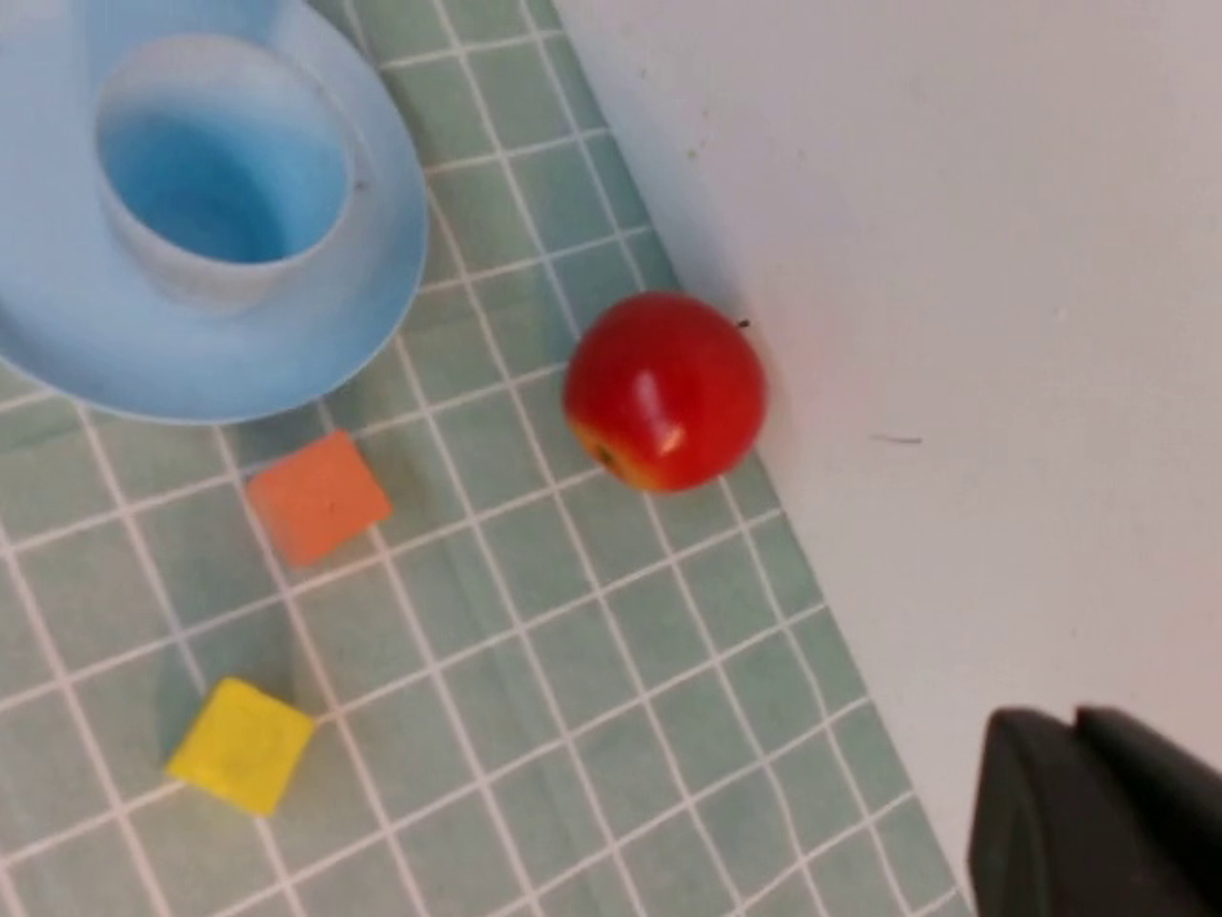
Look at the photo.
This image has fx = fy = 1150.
Q1. To grasp the apple, what opening width is needed? Reply in plain English.
A1. About 8.1 cm.

Q2. The plate is how far from the camera? Reply in plain English.
A2. 41.4 cm from the camera.

Q3. How broad is the cup? Reply in plain English.
A3. Something like 8.2 cm.

Q4. Give the depth of the apple relative to the camera. Reply in plain English.
A4. I'd estimate 44.9 cm.

